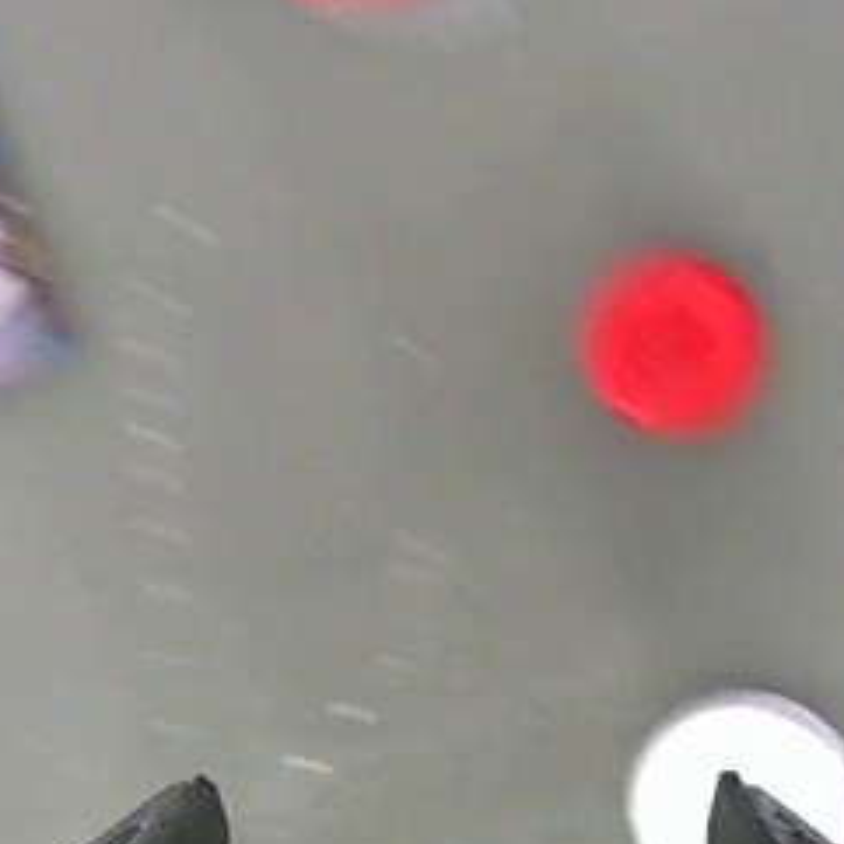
Q: Which way should the white cap at x=716, y=744 slide to get closer to the centre of the photo, left or right?
A: Left
Q: Suppose a robot must pull the white cap at x=716, y=744, not push it, so it ends up further off-centre in the image. Which side of the white cap at x=716, y=744 should the gripper hold, right or left?
A: Right
Q: Suppose the photo is turned upside down. Does the white cap at x=716, y=744 end up nearer the top than the red cap at x=670, y=341?
A: Yes
